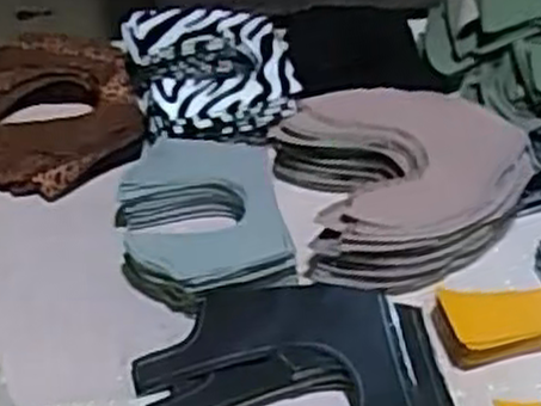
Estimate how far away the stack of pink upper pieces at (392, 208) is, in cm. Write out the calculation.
Opposite edges: (273, 168), (534, 168)
Real span ~ 20.4 cm
Apparent span = 534 - 273 = 261 px
Focal length ~ 920 px
Distance from the camera = focal length * real span / apparent span = 920 * 20.4 / 261 = 71.9 cm
